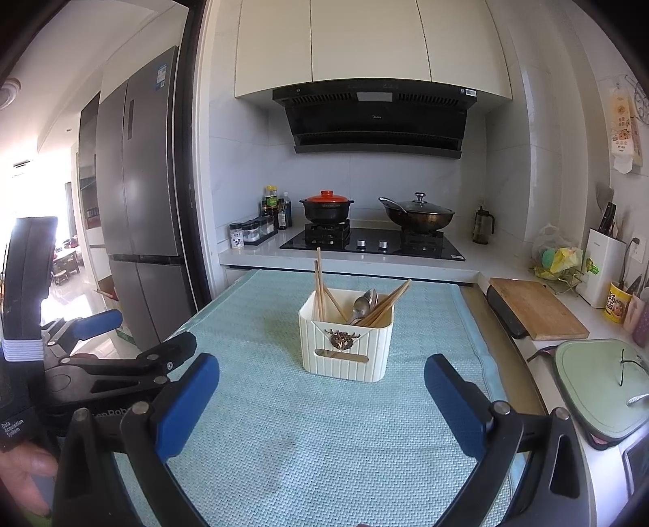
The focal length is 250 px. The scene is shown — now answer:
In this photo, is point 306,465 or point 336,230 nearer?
point 306,465

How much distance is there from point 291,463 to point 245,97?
1328 mm

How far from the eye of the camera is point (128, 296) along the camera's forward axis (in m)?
1.260

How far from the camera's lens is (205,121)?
75.0 cm

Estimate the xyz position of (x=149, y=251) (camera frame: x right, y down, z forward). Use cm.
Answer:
(-85.8, -14.6, 103.6)

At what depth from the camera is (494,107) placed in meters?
0.758

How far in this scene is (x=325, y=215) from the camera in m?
1.073

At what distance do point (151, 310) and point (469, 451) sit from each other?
1559 millimetres

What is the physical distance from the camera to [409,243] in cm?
99.9

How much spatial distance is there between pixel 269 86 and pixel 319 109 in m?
0.272

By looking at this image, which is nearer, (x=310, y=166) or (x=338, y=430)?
(x=338, y=430)

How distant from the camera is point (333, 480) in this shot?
0.835ft

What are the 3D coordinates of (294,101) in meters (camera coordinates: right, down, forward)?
(-0.118, -0.815, 0.915)

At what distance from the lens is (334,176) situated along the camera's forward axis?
1300 millimetres

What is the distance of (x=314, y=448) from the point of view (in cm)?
30.6

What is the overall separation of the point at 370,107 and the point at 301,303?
3.090 ft

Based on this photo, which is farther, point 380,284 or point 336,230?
point 336,230

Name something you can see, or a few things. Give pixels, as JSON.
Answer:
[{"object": "green board", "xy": [600, 381]}, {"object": "wooden cutting board", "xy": [536, 308]}]
